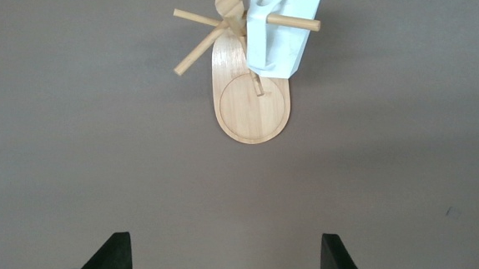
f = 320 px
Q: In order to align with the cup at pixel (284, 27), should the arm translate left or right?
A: right
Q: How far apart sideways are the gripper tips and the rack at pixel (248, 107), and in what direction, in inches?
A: right: 0.5 inches
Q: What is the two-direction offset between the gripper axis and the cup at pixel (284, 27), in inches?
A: right: 1.9 inches, up: 6.1 inches
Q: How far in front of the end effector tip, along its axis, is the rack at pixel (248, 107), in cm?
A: 43.5 centimeters
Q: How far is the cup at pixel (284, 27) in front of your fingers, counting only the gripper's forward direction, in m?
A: 0.185 meters
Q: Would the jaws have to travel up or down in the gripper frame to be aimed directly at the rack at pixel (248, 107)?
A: up
